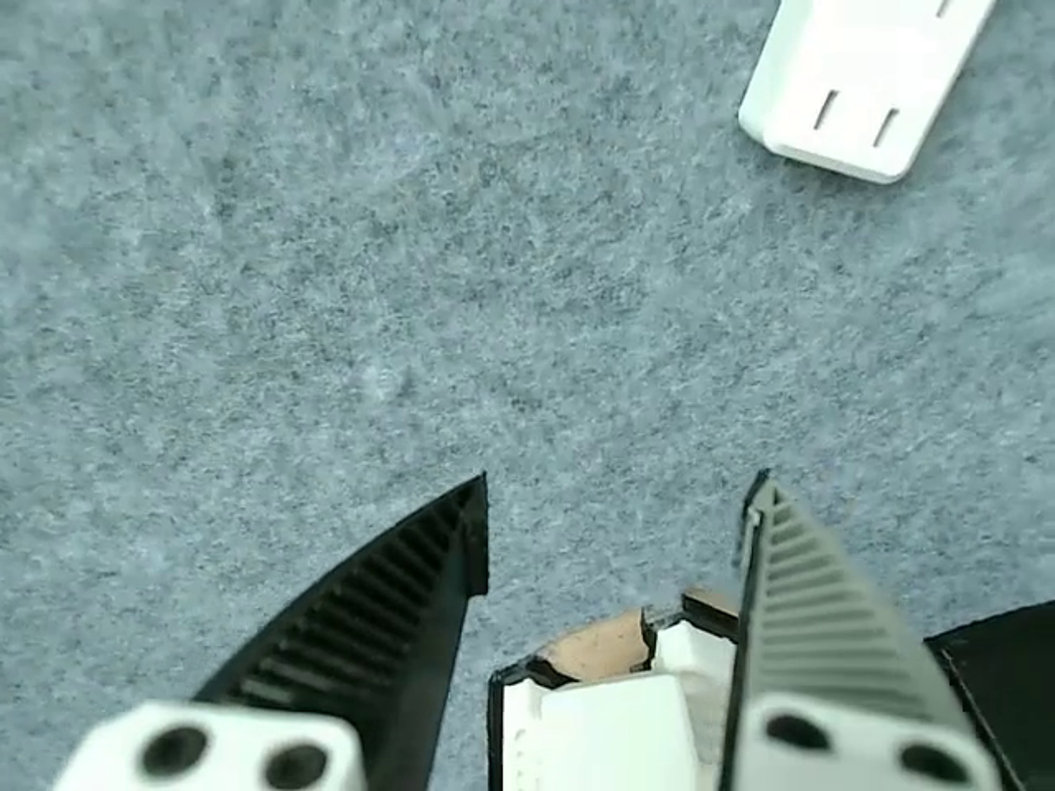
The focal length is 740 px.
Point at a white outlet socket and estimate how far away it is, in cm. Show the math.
Pixel: (867, 73)
Edges: (770, 32), (943, 100)
Size in the image = sqrt((943 - 770)^2 + (100 - 32)^2) = 186 px
Real size: about 3.3 cm
Distance from the camera = focal length * real size / size in the image = 740 * 3.3 / 186 = 13.1 cm
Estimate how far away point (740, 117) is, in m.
0.15
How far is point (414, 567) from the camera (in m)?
0.11
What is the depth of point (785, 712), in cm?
7.6
